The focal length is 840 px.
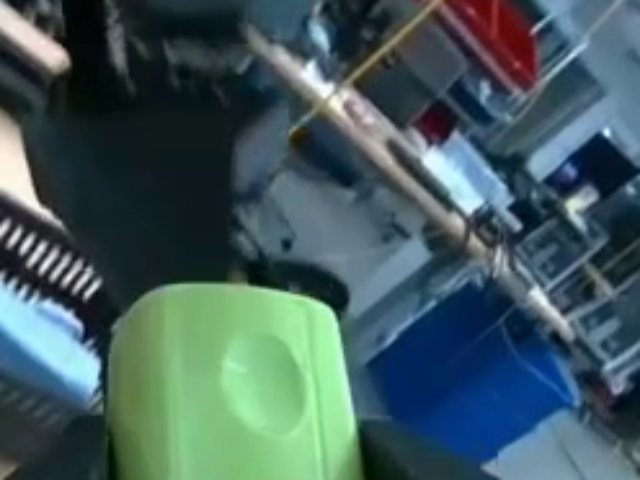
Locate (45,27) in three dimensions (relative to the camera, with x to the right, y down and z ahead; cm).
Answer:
(-22.6, -17.5, 66.5)

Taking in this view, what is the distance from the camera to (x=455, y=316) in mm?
3256

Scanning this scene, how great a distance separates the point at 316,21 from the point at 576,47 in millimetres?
2857

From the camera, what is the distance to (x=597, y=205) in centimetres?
550.4

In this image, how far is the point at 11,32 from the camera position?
610 millimetres

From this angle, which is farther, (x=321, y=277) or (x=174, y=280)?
(x=321, y=277)

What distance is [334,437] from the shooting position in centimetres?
9.3

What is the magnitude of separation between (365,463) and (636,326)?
5.851 meters

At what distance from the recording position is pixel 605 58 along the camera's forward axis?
530.5cm

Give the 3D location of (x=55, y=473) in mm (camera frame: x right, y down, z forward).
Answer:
(-27, 23, 79)

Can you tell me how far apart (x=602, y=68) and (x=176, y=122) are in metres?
5.474

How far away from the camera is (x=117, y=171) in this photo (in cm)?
15.3

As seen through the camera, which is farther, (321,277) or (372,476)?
(321,277)

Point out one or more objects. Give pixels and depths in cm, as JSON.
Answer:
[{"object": "small green charger block", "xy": [236, 445], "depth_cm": 8.6}]

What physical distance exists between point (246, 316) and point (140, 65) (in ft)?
0.307

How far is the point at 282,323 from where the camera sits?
0.095 metres

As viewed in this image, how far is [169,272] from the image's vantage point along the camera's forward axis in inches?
5.52
